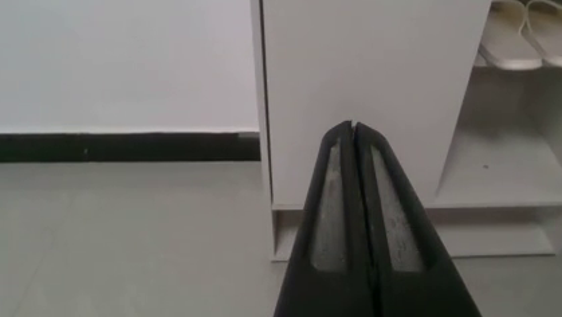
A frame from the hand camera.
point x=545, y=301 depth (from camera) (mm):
728
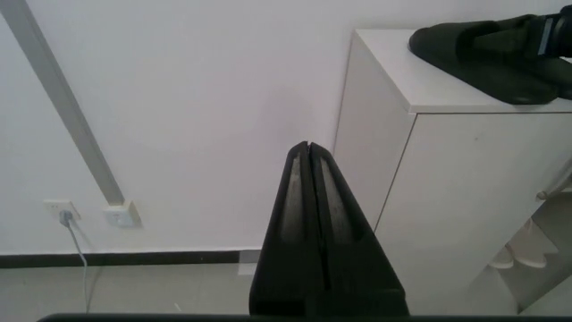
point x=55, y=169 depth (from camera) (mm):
736
